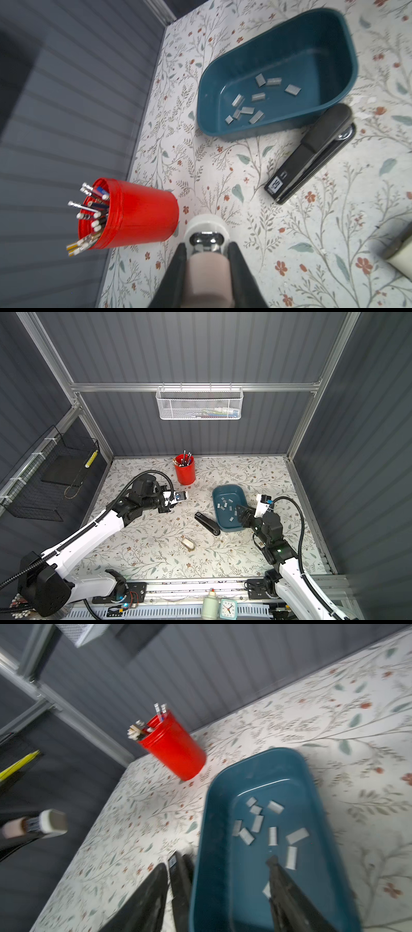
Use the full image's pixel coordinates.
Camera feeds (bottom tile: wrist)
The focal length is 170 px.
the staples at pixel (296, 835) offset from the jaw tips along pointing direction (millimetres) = 112
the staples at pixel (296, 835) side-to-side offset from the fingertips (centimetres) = 10.9 right
